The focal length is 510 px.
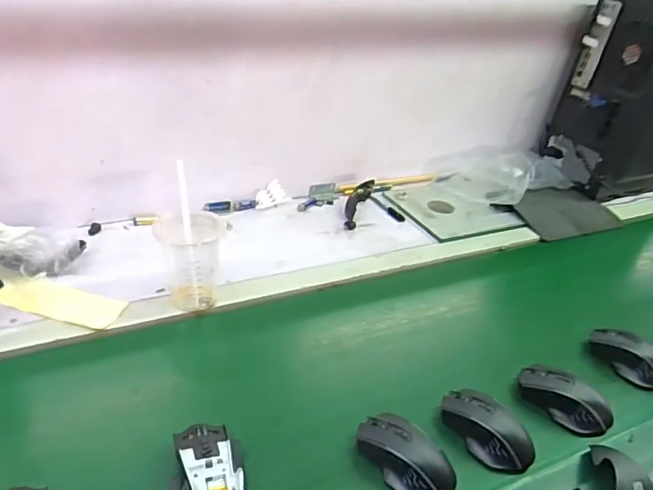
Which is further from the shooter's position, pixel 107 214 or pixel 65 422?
pixel 107 214

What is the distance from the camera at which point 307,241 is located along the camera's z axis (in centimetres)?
95.4

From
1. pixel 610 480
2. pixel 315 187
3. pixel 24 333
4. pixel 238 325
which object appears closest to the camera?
pixel 610 480

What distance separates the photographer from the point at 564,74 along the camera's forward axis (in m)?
1.230

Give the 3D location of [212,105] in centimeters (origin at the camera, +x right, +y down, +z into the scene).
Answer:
(-19.5, -22.9, 90.3)

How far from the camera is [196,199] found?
3.157ft

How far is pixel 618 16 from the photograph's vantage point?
1116 millimetres

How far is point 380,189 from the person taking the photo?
1127 millimetres

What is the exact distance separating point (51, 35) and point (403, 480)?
2.510 feet

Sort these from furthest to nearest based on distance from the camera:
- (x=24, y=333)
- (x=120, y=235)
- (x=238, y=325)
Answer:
(x=120, y=235) → (x=238, y=325) → (x=24, y=333)

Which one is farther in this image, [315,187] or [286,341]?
[315,187]

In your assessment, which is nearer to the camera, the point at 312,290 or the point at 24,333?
the point at 24,333

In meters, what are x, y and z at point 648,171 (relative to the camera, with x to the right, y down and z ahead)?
(0.710, -0.152, 1.204)

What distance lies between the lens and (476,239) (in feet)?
3.282

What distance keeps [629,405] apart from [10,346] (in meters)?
0.815

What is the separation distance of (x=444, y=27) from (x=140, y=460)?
95.2 centimetres

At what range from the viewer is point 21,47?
0.756 metres

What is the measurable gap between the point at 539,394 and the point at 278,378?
0.350m

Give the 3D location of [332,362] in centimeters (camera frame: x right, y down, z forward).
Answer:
(0.7, 16.6, 69.9)

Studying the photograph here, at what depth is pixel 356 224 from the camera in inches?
39.43

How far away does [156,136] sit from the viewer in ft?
2.919

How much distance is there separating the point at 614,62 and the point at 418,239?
1.830ft

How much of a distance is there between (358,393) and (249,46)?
1.902 feet
